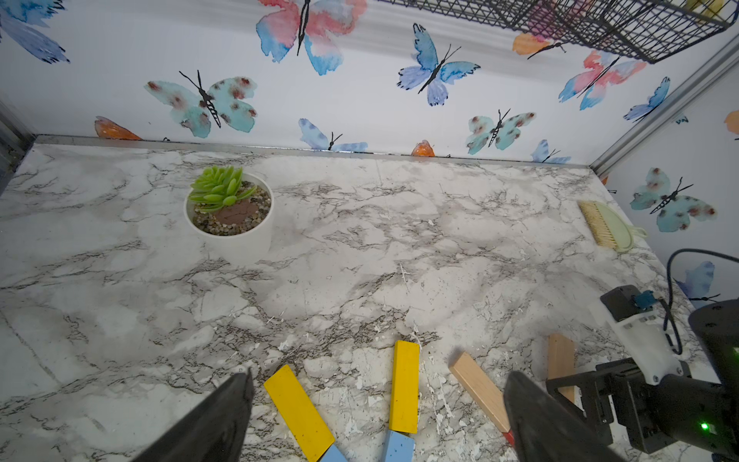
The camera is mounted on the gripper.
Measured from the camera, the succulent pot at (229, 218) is 0.287 m away.
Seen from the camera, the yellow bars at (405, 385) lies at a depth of 0.305 m.
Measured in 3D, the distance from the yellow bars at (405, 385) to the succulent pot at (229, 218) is 0.270 m.
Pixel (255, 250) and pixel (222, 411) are 0.271 m apart.
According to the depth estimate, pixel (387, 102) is 0.464 m from the camera.
